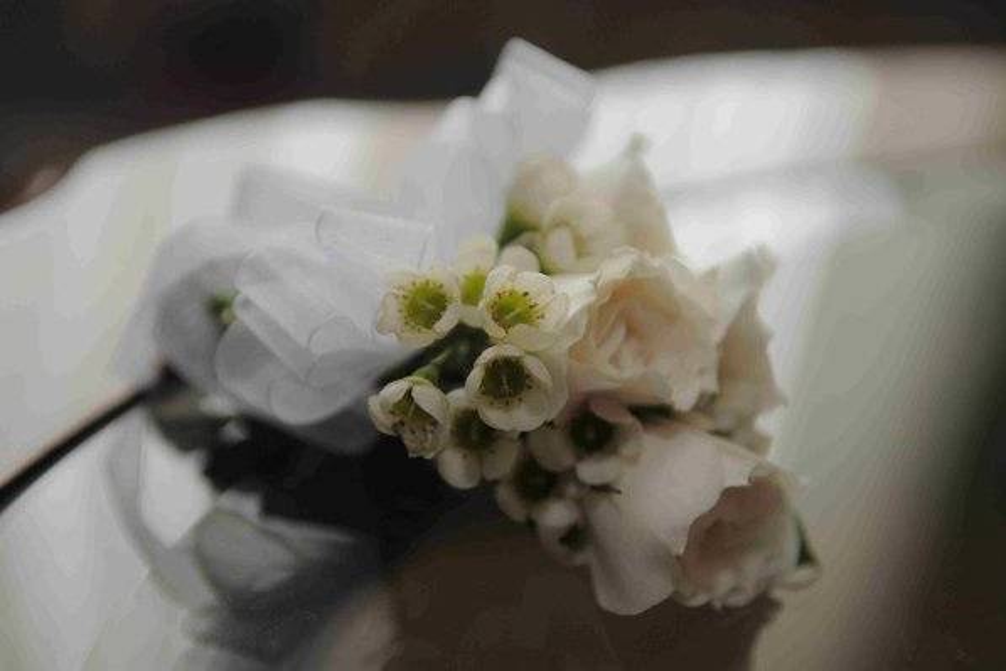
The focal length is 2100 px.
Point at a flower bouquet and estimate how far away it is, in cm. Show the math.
Pixel: (487, 354)
Endpoints: (164, 248), (791, 476)
Size in pixels = √((791 - 164)² + (476 - 248)²) = 667 px
Real size ≈ 12.8 cm
Distance = focal length · real size / size in pixels = 2100 · 12.8 / 667 = 40.3 cm
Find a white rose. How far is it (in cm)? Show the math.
Pixel: (743, 353)
Endpoints: (742, 444), (745, 253)
Size in pixels = √((745 - 742)² + (444 - 253)²) = 191 px
Real size ≈ 3.7 cm
Distance = focal length · real size / size in pixels = 2100 · 3.7 / 191 = 40.7 cm
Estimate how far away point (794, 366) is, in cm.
47.8
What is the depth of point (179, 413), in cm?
44.9
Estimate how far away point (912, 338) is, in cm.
49.9
